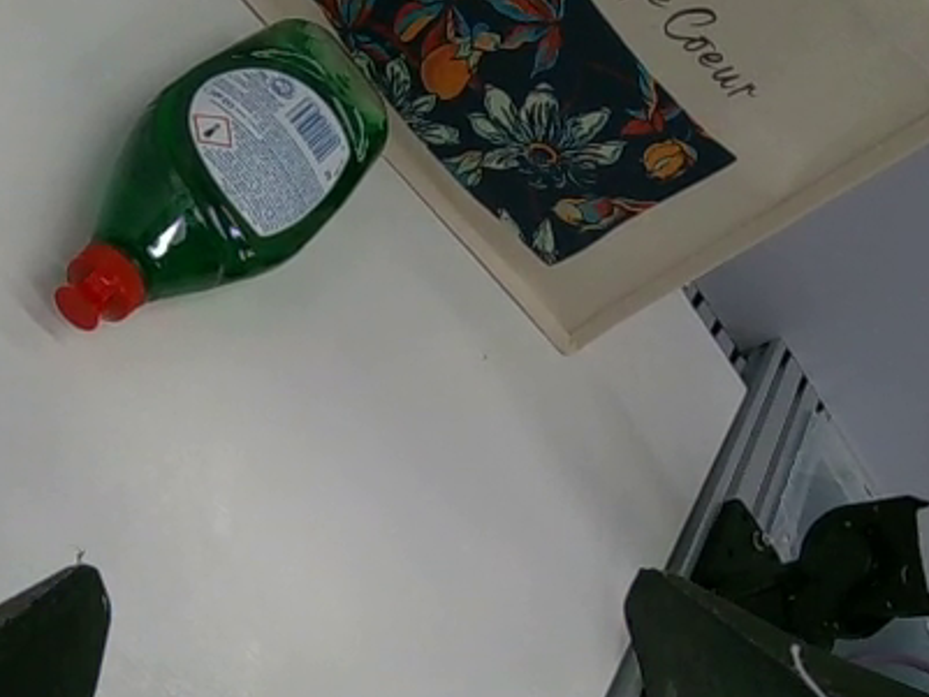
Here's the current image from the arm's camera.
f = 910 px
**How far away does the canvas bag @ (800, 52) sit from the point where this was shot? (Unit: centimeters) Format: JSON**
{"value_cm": 41.4}

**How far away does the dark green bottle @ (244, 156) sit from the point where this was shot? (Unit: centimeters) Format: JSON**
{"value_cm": 40.0}

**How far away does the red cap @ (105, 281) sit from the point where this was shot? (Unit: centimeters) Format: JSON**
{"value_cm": 34.8}

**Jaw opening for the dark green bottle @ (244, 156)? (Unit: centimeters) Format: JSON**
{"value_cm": 8.4}

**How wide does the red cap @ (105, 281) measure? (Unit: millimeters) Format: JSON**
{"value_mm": 34}

